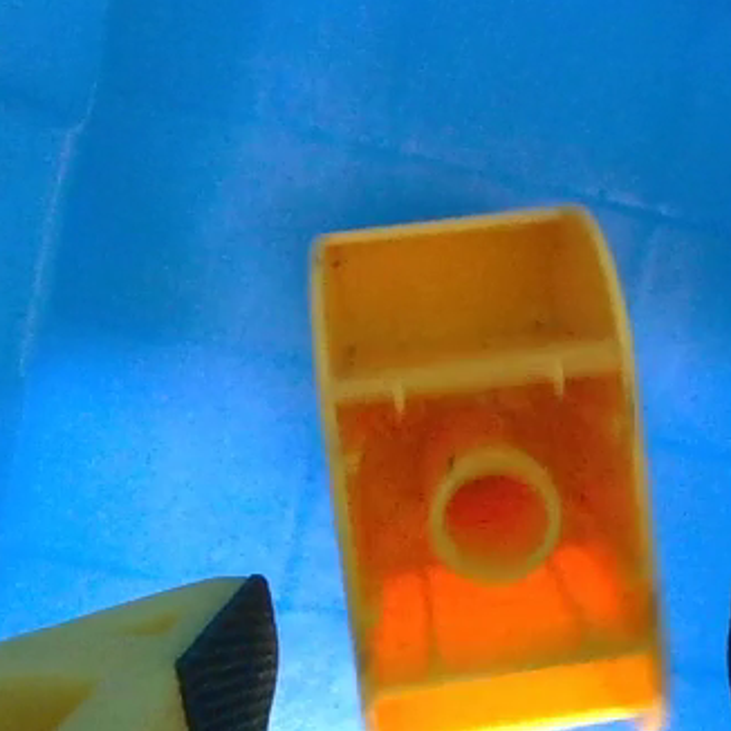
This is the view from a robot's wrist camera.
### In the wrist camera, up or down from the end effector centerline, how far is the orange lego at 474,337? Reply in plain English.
The gripper's vertical error to the orange lego at 474,337, expressed in its own frame, is 1.4 centimeters up.

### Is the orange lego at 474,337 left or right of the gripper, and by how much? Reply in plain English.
Centering the tool tip on the orange lego at 474,337 calls for a sideways translation of 0.4 centimeters to the left.

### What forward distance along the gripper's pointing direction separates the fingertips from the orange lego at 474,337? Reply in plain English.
Measured along the approach axis, the fingertips are short of the orange lego at 474,337 by 3.8 centimeters.

